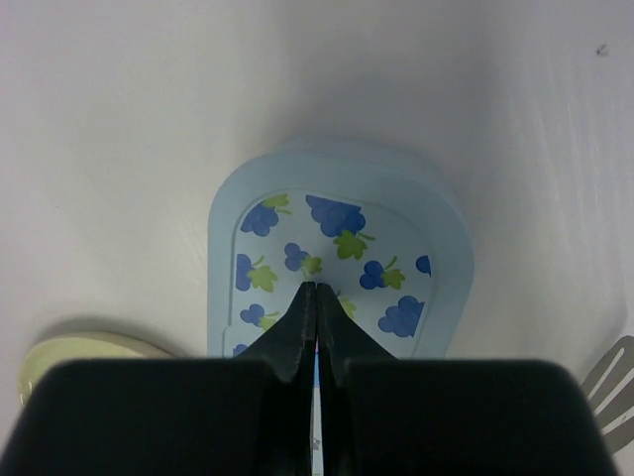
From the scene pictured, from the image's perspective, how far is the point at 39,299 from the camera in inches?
10.70

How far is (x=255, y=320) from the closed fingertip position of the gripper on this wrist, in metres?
0.03

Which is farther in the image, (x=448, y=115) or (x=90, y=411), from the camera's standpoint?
(x=448, y=115)

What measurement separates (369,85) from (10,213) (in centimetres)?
23.6

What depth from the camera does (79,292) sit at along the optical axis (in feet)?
0.85

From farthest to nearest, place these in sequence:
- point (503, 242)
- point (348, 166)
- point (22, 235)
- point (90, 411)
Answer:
point (22, 235) → point (503, 242) → point (348, 166) → point (90, 411)

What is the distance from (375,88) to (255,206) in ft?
0.23

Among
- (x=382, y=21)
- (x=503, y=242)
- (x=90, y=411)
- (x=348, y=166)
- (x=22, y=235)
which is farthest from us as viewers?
(x=22, y=235)

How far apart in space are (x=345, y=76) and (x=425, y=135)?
4.2 centimetres

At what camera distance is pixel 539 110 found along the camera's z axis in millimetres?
149

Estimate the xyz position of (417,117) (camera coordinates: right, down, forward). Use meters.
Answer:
(0.040, -0.052, 0.161)

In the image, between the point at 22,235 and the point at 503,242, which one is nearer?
the point at 503,242

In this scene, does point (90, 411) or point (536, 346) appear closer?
point (90, 411)

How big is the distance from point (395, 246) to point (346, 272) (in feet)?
0.07

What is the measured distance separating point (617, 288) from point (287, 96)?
0.558 ft

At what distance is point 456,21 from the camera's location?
144 millimetres

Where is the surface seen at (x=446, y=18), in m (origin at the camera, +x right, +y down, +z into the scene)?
(0.047, -0.084, 0.144)

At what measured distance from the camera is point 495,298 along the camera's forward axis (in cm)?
18.8

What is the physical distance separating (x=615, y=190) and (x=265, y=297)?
14.8cm

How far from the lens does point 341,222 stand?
0.14m

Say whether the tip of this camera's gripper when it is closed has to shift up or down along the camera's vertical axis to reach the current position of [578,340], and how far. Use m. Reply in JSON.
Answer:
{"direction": "down", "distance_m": 0.029}

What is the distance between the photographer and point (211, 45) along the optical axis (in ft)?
0.55

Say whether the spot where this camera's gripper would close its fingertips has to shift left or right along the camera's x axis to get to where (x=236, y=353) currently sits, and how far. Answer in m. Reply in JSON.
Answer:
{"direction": "left", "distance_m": 0.037}

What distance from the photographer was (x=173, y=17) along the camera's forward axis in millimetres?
167

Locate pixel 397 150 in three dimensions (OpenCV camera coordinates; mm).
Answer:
(33, -40, 168)

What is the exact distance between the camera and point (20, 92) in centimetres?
20.2

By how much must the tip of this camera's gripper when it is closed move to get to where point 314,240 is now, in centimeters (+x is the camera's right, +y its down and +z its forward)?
(-0.1, -2.0, -0.8)
